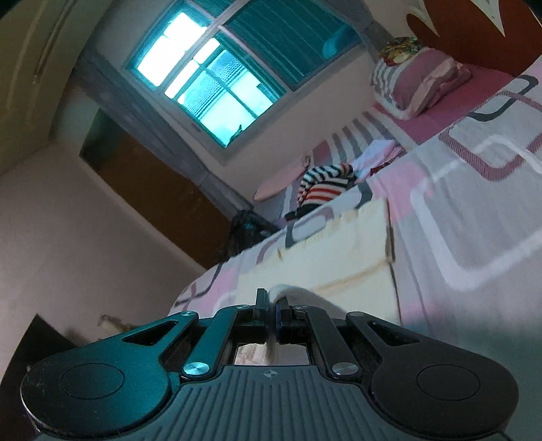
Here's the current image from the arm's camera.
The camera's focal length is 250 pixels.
What is the range offset of the spot at pixel (218, 126) behind the spot at pixel (466, 169) (meters)? Format: JSON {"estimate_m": 1.76}
Could you tell me how far apart the spot at pixel (73, 278) and the spot at pixel (255, 171) really are (meters)? Format: JSON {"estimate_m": 1.98}
please estimate depth for the spot at pixel (122, 178)
I need it in meters. Format: JSON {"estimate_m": 2.36}
